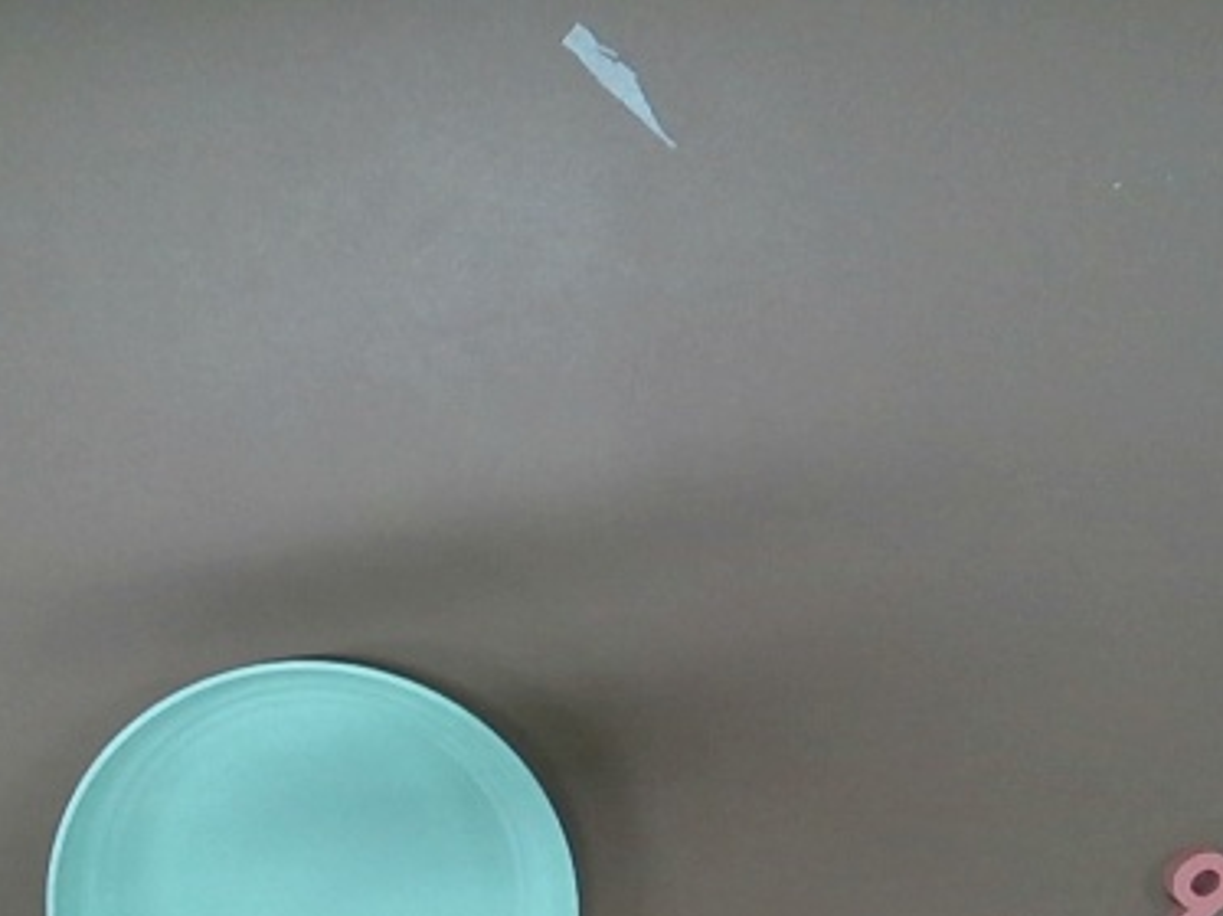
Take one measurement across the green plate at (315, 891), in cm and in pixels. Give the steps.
Actual size ≈ 19.7 cm
Edges: (50, 909), (577, 909)
Size in the image = 577 - 50 = 527 px
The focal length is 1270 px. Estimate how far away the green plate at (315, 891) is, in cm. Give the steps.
Distance from the camera = focal length * actual size / size in the image = 1270 * 19.7 / 527 = 47.5 cm
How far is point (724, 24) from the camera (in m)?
0.441
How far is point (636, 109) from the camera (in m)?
0.446
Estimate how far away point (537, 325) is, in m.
0.459
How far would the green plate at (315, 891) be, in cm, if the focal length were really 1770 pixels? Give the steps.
Distance from the camera = focal length * actual size / size in the image = 1770 * 19.7 / 527 = 66.2 cm
